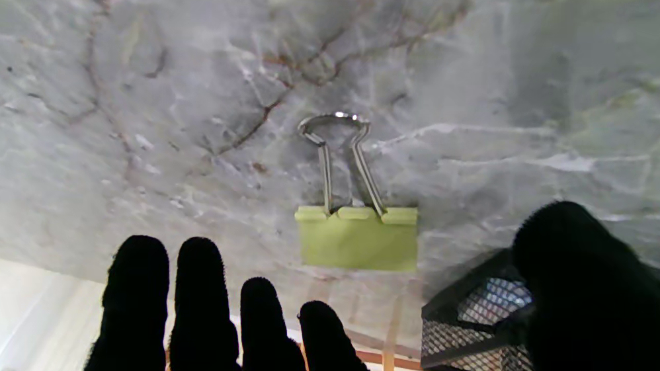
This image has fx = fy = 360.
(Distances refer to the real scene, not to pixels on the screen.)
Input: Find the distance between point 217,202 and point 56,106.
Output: around 7.5 centimeters
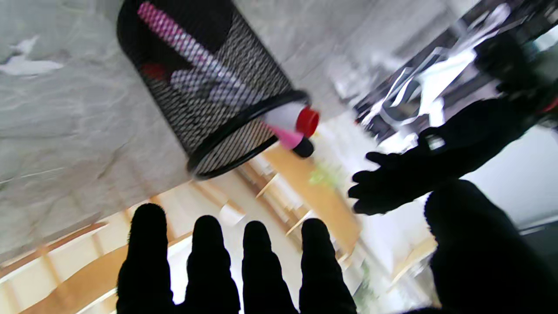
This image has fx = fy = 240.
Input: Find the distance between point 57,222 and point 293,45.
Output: around 39.4 centimeters
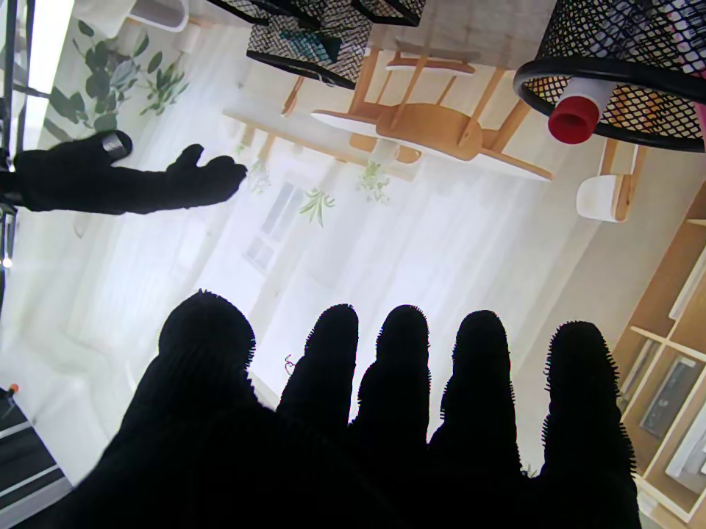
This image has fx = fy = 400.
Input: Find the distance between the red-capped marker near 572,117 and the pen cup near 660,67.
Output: around 2.6 centimeters
